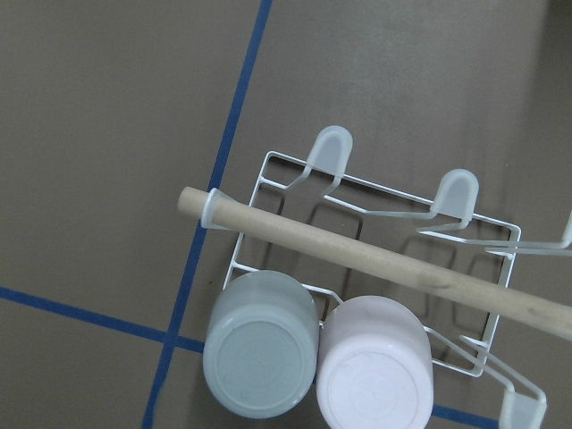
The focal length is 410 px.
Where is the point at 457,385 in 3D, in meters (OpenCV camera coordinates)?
(0.146, 0.148, 0.354)

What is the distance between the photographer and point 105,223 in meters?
0.37

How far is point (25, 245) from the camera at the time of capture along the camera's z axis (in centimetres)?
37.3

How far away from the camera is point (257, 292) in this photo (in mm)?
233

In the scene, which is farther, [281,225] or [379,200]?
[379,200]

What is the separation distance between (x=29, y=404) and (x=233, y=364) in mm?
270

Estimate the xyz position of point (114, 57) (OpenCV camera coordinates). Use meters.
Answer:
(-0.160, -0.145, 0.385)

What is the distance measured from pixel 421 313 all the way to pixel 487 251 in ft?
0.26

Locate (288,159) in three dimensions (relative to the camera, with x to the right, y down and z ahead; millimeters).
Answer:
(1, -48, 368)

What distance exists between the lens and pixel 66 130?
1.248ft

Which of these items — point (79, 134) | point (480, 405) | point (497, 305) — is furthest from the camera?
point (79, 134)

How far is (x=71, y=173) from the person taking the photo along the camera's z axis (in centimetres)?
37.7

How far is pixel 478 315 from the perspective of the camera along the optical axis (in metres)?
0.36

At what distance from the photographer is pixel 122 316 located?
1.201ft

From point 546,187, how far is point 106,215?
39.4cm

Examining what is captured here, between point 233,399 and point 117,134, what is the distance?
27.2 centimetres

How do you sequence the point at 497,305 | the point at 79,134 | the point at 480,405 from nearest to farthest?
the point at 497,305, the point at 480,405, the point at 79,134

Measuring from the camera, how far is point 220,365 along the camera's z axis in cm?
20.7

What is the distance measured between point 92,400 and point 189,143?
0.796 ft

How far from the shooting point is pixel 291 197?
36.9 centimetres

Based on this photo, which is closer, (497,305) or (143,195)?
(497,305)

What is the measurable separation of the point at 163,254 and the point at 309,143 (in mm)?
165

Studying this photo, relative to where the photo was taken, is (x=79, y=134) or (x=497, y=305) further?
(x=79, y=134)
